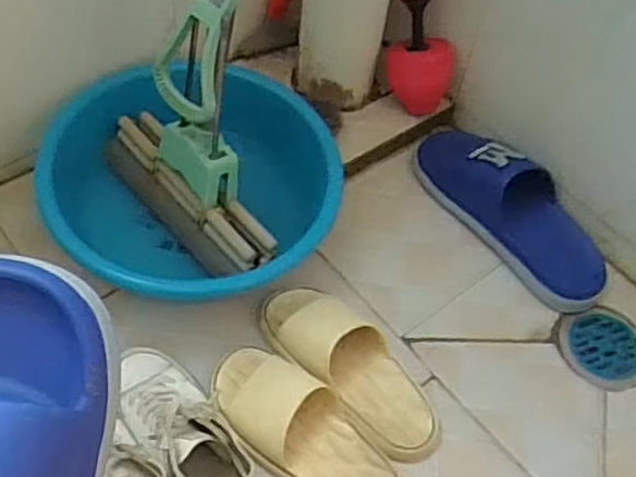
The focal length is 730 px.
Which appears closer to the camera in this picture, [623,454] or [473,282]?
[623,454]

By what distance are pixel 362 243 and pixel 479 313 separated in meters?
0.172

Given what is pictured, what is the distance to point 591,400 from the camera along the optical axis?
87.3 centimetres

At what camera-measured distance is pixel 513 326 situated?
92.9cm

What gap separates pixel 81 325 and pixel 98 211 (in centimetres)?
61.5

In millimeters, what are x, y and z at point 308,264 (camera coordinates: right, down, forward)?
(-12, 32, 925)

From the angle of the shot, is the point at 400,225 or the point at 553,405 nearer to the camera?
the point at 553,405

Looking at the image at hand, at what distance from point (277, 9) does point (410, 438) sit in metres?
0.631

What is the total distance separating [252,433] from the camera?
740mm

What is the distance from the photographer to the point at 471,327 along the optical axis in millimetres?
909

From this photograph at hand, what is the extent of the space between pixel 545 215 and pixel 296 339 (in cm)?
38.7

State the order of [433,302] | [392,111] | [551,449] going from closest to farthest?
[551,449]
[433,302]
[392,111]

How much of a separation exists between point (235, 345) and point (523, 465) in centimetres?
34.5

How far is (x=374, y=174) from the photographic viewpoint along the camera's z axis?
1003 millimetres

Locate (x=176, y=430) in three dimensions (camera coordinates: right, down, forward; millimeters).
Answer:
(-135, 183, 691)

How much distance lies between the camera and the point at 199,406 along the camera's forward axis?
0.686 m

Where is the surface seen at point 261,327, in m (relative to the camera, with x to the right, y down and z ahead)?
(-0.065, 0.103, 0.842)

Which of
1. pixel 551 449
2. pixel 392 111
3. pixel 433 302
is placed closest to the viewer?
pixel 551 449

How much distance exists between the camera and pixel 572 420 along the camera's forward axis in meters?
0.848

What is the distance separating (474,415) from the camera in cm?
83.5

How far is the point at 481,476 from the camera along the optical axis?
0.785 m

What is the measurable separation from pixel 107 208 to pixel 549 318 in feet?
1.894

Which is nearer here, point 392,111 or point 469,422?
point 469,422
